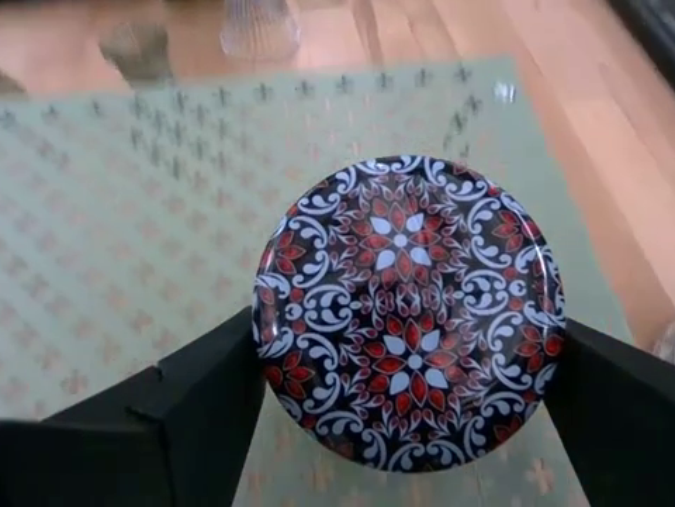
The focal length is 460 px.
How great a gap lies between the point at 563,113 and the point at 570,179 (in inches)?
2.62

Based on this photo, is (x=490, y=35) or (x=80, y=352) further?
(x=490, y=35)

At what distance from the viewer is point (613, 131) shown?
342mm

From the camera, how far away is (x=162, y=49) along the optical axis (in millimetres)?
276

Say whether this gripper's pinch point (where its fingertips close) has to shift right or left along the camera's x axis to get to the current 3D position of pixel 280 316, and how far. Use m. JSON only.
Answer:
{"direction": "left", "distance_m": 0.028}

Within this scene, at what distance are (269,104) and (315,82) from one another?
22mm

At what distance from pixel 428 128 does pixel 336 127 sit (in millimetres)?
35

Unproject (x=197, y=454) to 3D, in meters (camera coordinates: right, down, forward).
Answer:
(-0.021, 0.031, 0.070)

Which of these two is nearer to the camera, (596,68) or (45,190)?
(45,190)

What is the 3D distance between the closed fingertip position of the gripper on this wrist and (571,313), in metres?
0.06

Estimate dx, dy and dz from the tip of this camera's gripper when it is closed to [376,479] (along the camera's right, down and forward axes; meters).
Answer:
(-0.007, 0.038, 0.005)

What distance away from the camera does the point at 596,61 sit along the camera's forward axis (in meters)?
0.38

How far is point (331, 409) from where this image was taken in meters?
0.09

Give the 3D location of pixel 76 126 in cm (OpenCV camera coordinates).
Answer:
(-9.9, -4.8, 17.8)

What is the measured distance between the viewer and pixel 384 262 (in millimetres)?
90

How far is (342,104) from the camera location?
0.18m

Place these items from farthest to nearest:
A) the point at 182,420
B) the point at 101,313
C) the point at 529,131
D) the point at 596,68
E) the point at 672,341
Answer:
the point at 596,68, the point at 672,341, the point at 529,131, the point at 101,313, the point at 182,420

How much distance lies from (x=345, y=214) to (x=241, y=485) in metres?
0.07

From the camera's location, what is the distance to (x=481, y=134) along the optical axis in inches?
6.68

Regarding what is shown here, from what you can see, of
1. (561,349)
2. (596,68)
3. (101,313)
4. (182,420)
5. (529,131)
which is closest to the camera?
(182,420)

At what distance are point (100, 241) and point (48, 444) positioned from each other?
12.2cm

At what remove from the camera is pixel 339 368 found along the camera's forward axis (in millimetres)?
86

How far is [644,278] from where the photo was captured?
287 millimetres

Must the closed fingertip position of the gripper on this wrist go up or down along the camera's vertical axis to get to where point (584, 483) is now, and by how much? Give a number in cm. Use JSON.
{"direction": "down", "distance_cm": 2.5}

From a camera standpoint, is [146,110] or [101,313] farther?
[146,110]

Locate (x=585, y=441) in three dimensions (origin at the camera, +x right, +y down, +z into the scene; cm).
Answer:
(4.6, 3.5, 8.2)
